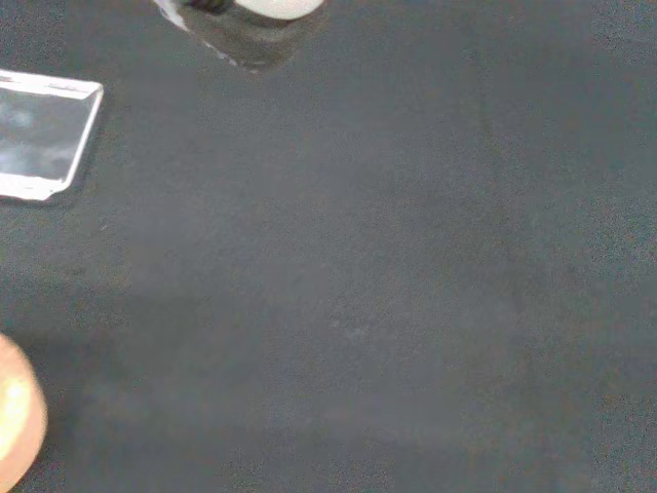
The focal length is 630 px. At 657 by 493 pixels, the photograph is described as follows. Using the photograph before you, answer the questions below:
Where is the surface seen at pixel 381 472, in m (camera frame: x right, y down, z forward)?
(0.024, 0.109, 0.304)

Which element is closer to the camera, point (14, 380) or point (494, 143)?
point (14, 380)

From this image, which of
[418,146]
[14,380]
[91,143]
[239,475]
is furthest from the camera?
[418,146]

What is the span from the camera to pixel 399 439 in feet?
1.035

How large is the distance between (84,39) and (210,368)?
0.286m

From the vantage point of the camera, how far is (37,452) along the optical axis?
0.280m

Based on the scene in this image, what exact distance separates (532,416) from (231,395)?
0.159m

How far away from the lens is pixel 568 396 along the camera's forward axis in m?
0.347

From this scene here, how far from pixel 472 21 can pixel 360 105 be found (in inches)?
6.93

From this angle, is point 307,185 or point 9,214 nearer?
point 9,214

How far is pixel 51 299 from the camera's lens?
33.1 cm

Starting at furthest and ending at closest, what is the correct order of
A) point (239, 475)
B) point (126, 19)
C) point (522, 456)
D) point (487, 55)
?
point (487, 55) > point (126, 19) > point (522, 456) > point (239, 475)

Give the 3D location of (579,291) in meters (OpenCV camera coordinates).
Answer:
(0.155, 0.027, 0.396)

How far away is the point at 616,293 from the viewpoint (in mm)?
400

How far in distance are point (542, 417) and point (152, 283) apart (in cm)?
22.3

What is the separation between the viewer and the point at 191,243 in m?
0.369

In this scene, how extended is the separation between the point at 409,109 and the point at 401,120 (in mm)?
16

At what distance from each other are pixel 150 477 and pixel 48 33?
34.0 cm

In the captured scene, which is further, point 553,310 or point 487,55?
point 487,55

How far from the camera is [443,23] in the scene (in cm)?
56.4

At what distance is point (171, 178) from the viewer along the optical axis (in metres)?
0.398

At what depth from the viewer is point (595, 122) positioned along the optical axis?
508 millimetres

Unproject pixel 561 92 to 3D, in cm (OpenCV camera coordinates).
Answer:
(19.1, -12.9, 52.7)
